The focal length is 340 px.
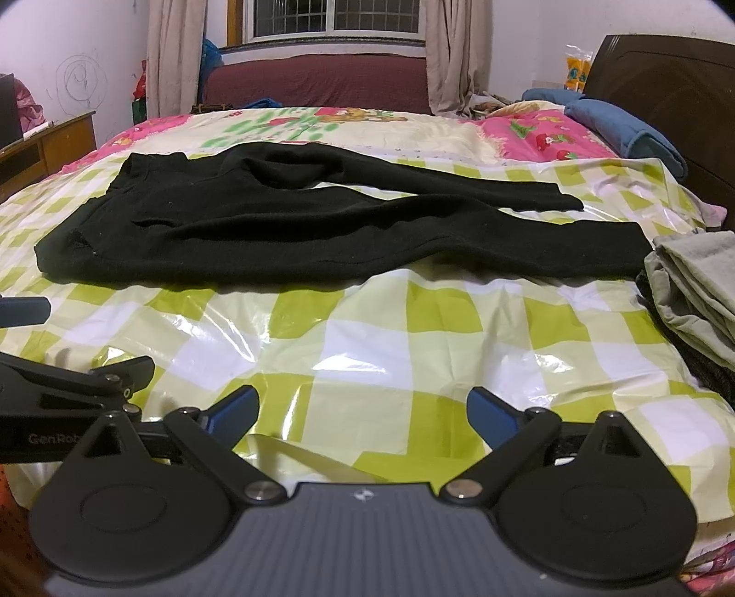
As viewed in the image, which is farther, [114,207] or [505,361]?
[114,207]

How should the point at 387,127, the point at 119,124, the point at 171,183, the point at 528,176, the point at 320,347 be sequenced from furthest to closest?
the point at 119,124
the point at 387,127
the point at 528,176
the point at 171,183
the point at 320,347

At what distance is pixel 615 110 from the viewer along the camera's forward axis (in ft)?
1.843

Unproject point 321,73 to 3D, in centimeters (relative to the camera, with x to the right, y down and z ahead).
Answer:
(-27.9, -148.9, 177.2)

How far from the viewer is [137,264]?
0.268 metres

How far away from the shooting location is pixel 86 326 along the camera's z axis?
0.210 m

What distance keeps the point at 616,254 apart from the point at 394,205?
290 millimetres

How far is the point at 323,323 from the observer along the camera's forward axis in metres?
0.231

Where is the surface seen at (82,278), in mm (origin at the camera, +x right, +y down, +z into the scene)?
(-289, -30, 258)

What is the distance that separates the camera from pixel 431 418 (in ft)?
0.598

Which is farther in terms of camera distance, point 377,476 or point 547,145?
point 547,145

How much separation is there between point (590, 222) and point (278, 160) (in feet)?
1.584

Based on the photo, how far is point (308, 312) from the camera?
25.9 centimetres

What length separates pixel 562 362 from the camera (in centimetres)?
22.6

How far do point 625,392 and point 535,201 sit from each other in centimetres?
38.8

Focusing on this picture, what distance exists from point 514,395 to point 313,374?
5.20 inches

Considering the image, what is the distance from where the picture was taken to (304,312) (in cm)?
25.8

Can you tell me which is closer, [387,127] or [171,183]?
[171,183]

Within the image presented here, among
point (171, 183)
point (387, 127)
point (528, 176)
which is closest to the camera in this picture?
point (171, 183)

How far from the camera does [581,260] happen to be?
0.332 metres

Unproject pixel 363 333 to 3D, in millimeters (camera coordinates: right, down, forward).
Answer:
(-1, 16, 225)

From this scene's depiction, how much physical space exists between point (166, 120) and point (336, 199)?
4.153 feet

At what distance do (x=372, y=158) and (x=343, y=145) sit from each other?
0.773ft
